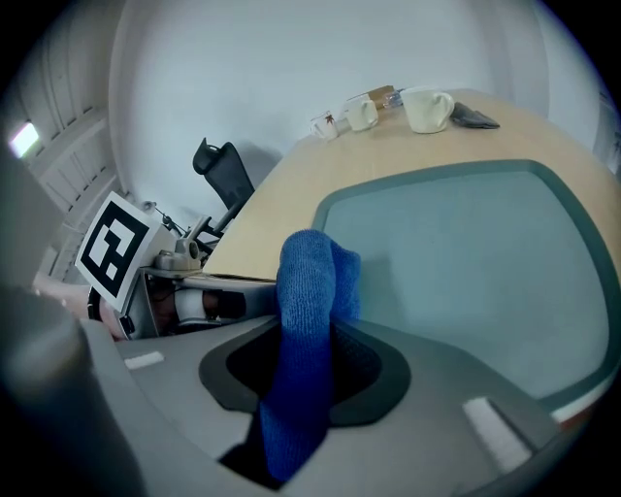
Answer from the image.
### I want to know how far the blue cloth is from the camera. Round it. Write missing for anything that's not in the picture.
4 in

